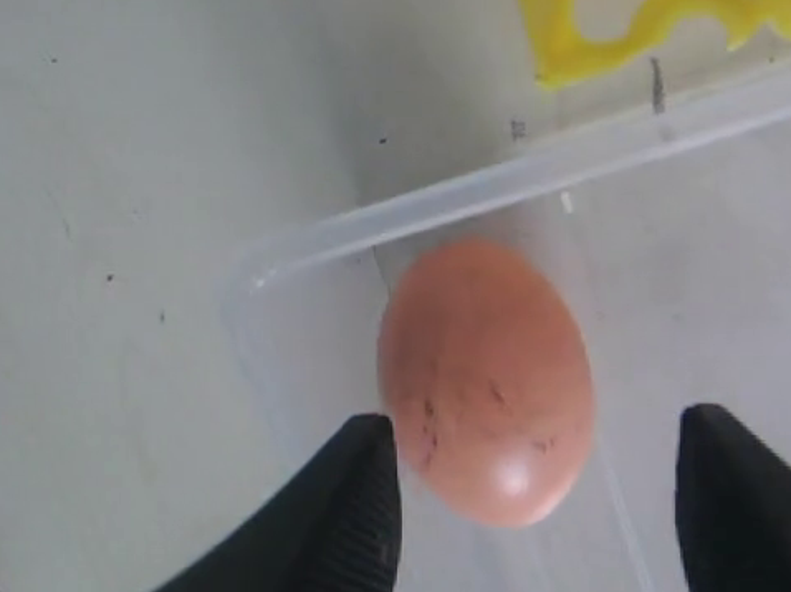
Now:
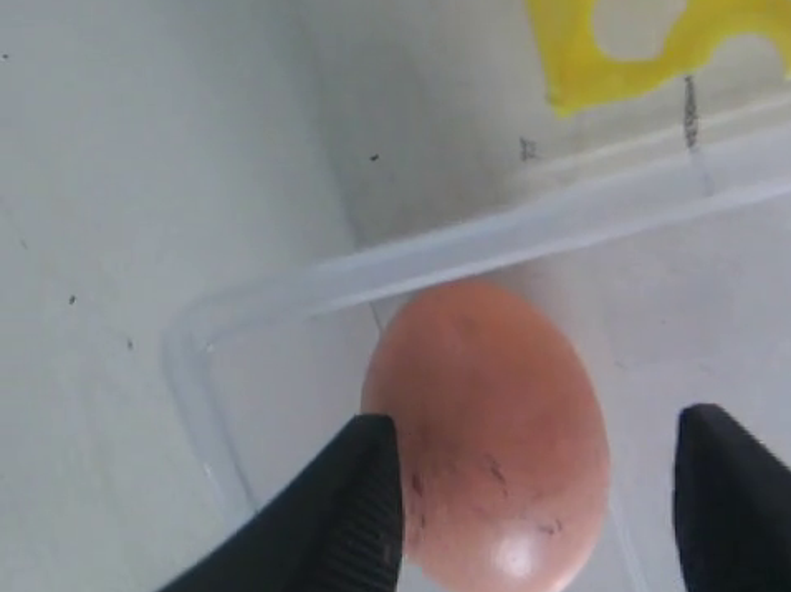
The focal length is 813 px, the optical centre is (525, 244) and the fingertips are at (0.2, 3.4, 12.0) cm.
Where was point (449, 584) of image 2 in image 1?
[457, 503]
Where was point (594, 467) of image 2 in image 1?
[580, 391]
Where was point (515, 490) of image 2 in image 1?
[513, 409]
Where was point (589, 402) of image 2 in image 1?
[574, 335]
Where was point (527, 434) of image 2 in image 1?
[522, 359]
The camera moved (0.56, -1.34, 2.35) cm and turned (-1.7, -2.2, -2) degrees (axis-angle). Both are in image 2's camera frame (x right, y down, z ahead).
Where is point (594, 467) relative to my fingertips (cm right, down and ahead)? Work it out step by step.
In image 1: (580, 391)
Lens distortion: small
Corrected for the turn = (580, 391) rotated by (1.7, 2.2, 2) degrees = (606, 369)
Shift in y = 369 - 467 = -98 px
Pixels from centre = 369 - 244 = 125 px
Depth = (focal length * move down - pixels from centre * move ahead) / shift = (813 * (-1.34) - 125 * 2.35) / (-98) = (-1089.42 - 293.75) / (-98) = -1383.17 / (-98) = 14.1 cm
Right of the camera = (x - centre x) * depth / focal length = (594 - 525) * 14.1 / 813 = 1.2 cm
Down from the camera = (y - centre y) * depth / focal length = (467 - 244) * 14.1 / 813 = 3.9 cm
Offset = (right, down, depth) - fingertips = (1.2, 3.9, 14.1) - (0.2, 3.4, 12.0) = (1.0, 0.5, 2.1) cm
Would closing now pinch that exact spot? no
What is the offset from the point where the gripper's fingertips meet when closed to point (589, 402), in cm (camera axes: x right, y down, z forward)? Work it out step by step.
In image 1: (574, 335)
Lens distortion: small
Corrected for the turn = (574, 335) rotated by (1.7, 2.2, 2) degrees = (602, 313)
Shift in y = 313 - 402 = -89 px
Pixels from centre = 313 - 244 = 69 px
Depth = (focal length * move down - pixels from centre * move ahead) / shift = (813 * (-1.34) - 69 * 2.35) / (-89) = (-1089.42 - 162.15) / (-89) = -1251.57 / (-89) = 14.1 cm
Right of the camera = (x - centre x) * depth / focal length = (589 - 525) * 14.1 / 813 = 1.1 cm
Down from the camera = (y - centre y) * depth / focal length = (402 - 244) * 14.1 / 813 = 2.7 cm
Offset = (right, down, depth) - fingertips = (1.1, 2.7, 14.1) - (0.2, 3.4, 12.0) = (0.9, -0.7, 2.1) cm
Would closing now pinch that exact spot? no
